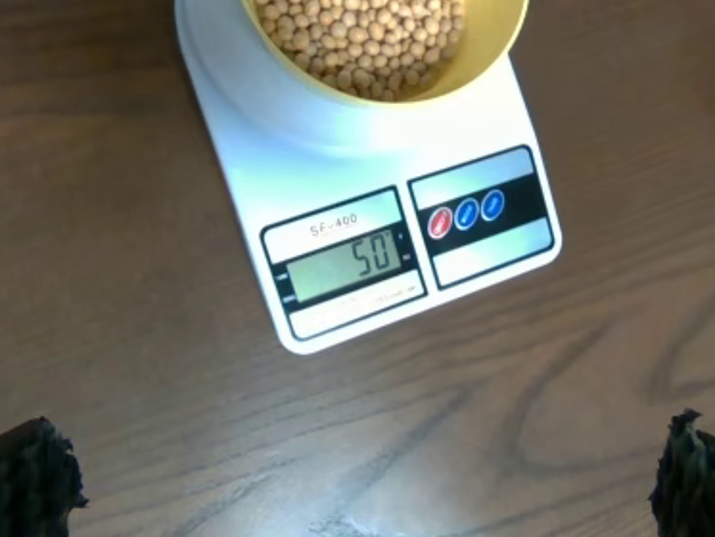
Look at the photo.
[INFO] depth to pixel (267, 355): 11.8 inches
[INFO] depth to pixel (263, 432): 11.7 inches
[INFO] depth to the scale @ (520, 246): 12.2 inches
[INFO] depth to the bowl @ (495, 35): 10.0 inches
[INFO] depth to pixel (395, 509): 12.2 inches
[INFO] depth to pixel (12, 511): 3.4 inches
